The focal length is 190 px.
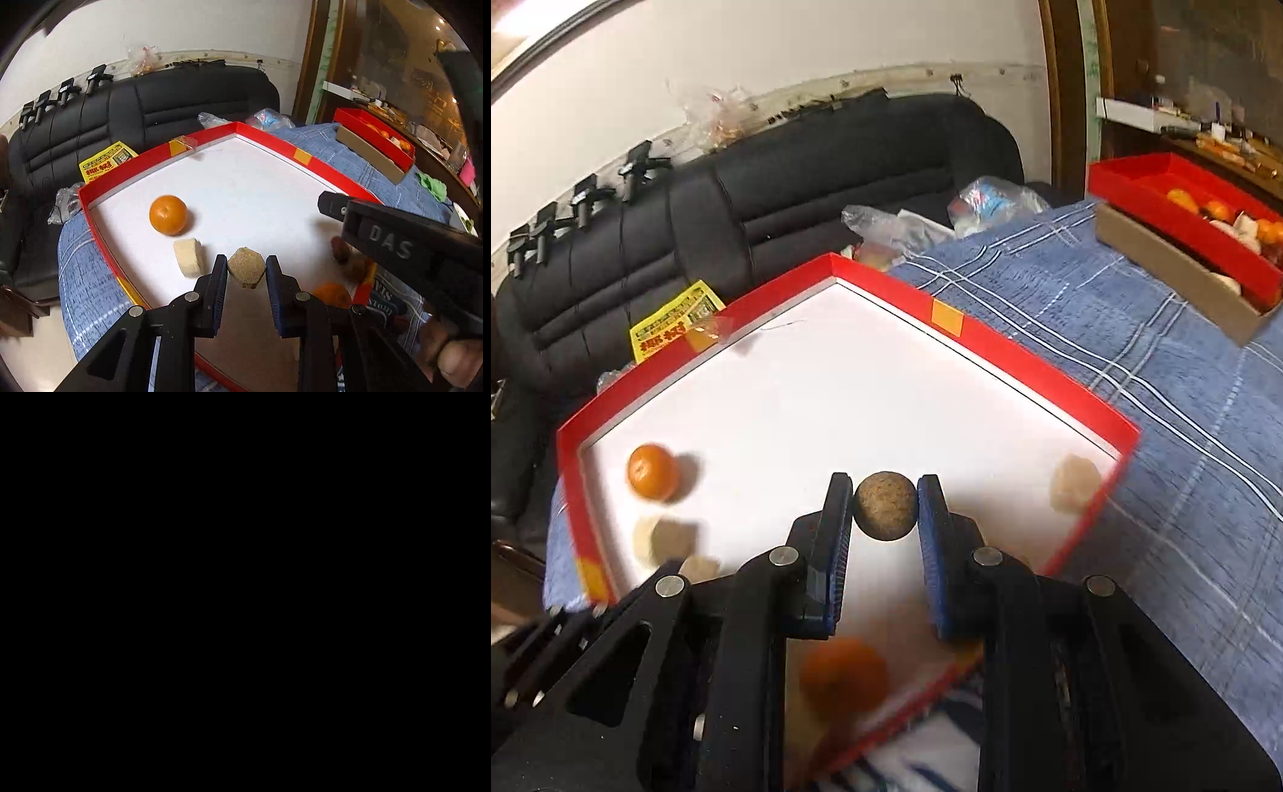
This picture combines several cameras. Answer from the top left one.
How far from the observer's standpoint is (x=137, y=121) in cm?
74.9

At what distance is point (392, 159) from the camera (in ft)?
1.051

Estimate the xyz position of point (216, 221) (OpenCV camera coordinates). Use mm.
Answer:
(-25, 6, 174)

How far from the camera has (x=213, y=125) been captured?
764 mm

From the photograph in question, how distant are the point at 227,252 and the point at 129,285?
0.083m

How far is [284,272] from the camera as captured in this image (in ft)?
0.488

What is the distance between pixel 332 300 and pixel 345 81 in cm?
134.0

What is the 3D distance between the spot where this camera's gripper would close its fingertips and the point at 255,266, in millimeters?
19

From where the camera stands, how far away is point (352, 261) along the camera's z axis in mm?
149

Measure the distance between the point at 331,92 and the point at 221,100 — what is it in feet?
2.190

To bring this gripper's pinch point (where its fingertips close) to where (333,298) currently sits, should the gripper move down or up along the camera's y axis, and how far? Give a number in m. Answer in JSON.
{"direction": "down", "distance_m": 0.024}

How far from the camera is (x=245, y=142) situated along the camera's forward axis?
0.954ft

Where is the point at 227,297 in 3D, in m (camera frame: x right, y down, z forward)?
(-0.011, 0.062, 0.128)

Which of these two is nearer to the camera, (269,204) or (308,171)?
(269,204)

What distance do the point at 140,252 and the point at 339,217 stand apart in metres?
0.159

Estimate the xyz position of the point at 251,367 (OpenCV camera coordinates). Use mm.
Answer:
(6, 104, 95)

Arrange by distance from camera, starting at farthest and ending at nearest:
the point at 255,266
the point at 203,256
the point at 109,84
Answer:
the point at 109,84
the point at 203,256
the point at 255,266

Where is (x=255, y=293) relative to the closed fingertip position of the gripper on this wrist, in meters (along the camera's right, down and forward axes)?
(0.010, 0.026, 0.002)

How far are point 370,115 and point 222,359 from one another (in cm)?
74.0

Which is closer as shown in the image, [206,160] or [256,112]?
[206,160]

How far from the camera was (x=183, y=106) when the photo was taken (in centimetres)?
84.0

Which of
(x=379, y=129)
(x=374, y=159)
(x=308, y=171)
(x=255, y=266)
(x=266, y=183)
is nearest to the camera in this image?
(x=255, y=266)

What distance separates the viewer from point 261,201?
0.203m

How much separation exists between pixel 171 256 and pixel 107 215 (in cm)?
8.6

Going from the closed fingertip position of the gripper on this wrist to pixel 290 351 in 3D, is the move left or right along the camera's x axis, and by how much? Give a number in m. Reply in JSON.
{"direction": "right", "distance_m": 0.035}

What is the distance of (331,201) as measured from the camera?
0.412 ft

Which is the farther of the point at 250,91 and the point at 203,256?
the point at 250,91
